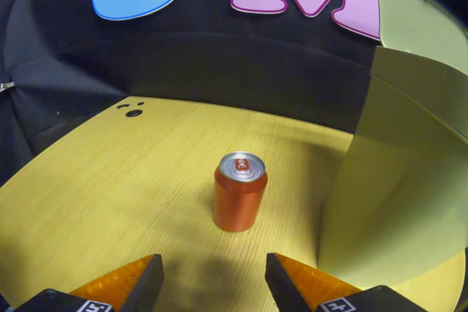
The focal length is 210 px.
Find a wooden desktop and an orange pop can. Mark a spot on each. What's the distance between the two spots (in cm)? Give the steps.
Wooden desktop: pixel (108, 205), depth: about 32.2 cm
Orange pop can: pixel (239, 192), depth: about 22.8 cm
Gap across the image: about 21.1 cm
Depth gap = 32.2 - 22.8 = 9.4 cm
Straight-line distance = sqrt(gap across the image^2 + depth gap^2) = sqrt(21.1^2 + 9.4^2) = 23.1 cm
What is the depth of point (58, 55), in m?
0.43
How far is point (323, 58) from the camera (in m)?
0.33
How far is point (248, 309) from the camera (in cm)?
19.9
